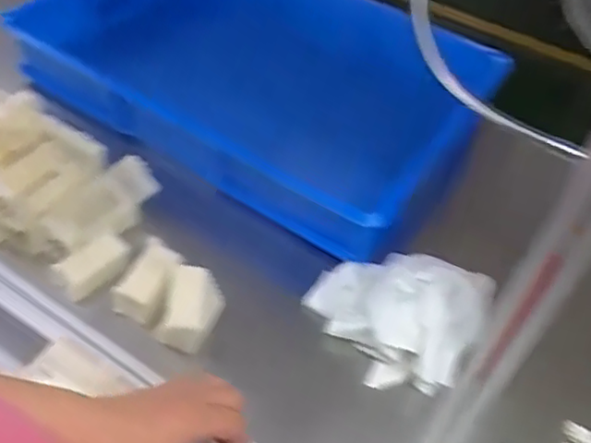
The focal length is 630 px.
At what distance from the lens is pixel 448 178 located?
1.000 metres

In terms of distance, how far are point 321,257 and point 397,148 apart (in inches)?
14.78

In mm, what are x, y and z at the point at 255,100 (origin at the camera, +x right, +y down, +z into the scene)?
(-76, -230, 1190)

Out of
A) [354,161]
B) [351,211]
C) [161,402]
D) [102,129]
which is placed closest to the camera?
[161,402]

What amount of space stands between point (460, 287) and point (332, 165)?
0.508 metres

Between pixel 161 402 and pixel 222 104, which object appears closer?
pixel 161 402

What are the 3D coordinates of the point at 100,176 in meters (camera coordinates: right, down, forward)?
(-0.230, -0.053, 0.741)

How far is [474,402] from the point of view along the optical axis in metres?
0.631

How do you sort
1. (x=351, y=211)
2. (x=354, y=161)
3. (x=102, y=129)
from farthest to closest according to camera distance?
(x=354, y=161)
(x=102, y=129)
(x=351, y=211)

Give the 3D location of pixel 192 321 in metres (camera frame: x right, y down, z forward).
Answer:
(-0.102, 0.099, 0.620)

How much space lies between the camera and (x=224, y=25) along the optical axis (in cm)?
119.0

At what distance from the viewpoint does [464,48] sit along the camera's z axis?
0.930m

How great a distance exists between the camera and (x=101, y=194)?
0.737 meters

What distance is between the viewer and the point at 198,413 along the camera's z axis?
1.355 ft

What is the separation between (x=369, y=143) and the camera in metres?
1.094

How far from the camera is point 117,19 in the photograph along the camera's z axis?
4.151 feet

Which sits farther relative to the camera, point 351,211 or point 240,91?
point 240,91

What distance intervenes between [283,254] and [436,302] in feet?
0.704

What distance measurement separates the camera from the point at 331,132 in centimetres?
113.2

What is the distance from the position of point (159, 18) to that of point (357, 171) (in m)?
0.503

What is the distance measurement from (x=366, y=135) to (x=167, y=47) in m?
0.453

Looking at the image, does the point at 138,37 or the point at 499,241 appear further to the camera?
the point at 138,37

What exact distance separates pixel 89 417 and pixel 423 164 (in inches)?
29.64
